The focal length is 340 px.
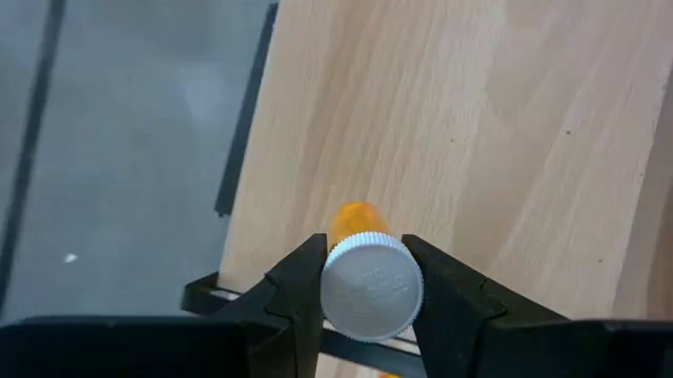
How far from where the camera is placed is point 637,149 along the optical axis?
0.157m

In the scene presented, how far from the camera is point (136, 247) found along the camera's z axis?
0.840m

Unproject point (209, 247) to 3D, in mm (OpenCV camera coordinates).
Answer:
(-312, 133, 820)

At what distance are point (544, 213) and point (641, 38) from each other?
9.2 cm

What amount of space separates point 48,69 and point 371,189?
1116mm

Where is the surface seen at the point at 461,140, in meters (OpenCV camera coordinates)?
(0.060, -0.026, 0.167)

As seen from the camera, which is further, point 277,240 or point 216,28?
point 216,28

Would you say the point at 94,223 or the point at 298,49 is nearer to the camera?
the point at 298,49

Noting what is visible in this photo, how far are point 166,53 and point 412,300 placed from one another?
94.6 cm

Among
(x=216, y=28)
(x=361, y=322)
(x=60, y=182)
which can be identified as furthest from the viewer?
(x=60, y=182)

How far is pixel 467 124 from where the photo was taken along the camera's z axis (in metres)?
0.166

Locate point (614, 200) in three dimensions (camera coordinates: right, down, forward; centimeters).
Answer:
(13.0, 0.4, 15.9)

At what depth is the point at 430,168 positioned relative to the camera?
16.9 cm

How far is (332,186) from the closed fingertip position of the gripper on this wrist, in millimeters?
70

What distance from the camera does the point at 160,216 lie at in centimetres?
83.2

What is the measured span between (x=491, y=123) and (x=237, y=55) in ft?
2.543

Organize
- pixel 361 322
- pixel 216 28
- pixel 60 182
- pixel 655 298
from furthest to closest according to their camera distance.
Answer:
pixel 60 182
pixel 216 28
pixel 655 298
pixel 361 322

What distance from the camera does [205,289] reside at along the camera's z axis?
6.54 inches

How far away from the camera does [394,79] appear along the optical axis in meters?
0.170

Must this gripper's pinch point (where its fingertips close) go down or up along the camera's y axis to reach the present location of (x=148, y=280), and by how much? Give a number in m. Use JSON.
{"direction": "down", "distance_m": 0.201}

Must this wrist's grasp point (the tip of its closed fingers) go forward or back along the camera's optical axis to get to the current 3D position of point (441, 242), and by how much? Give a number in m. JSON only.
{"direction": "forward", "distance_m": 0.059}

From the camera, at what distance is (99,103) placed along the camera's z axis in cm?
86.0

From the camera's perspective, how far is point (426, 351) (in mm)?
84

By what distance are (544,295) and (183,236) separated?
81.9 cm

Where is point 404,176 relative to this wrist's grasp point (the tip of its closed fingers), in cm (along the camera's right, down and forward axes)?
(2.2, -2.7, 6.1)

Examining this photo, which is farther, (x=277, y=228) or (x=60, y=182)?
(x=60, y=182)
